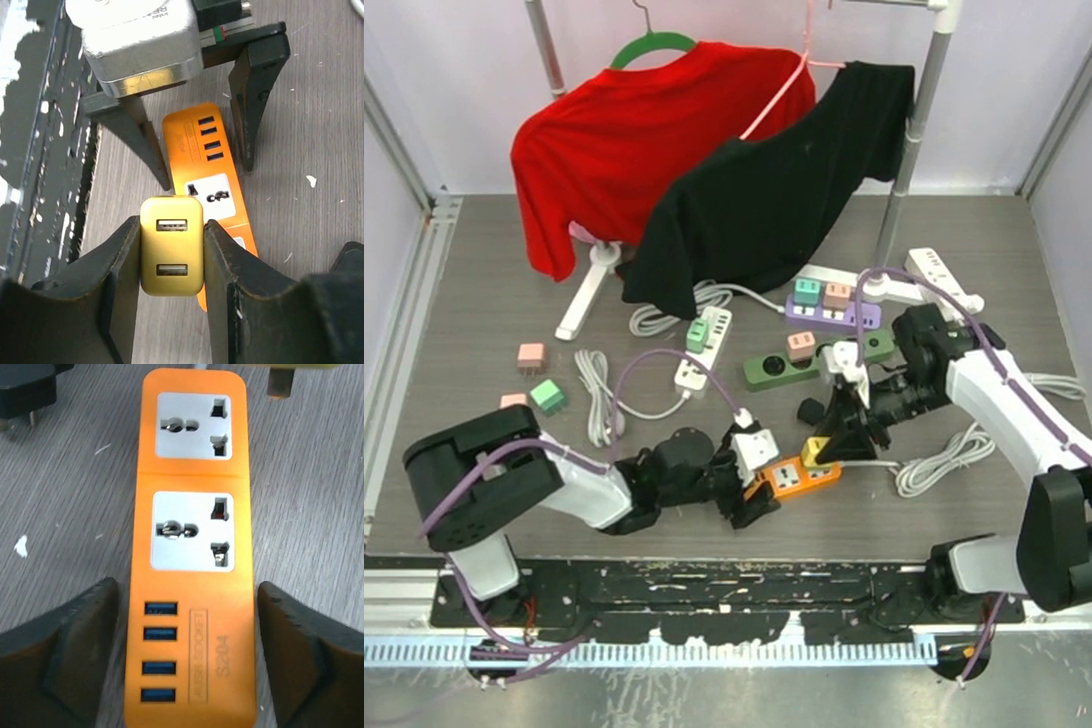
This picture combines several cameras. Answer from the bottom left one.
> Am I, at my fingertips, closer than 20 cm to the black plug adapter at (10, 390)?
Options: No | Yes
Yes
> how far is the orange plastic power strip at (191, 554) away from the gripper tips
1.0 in.
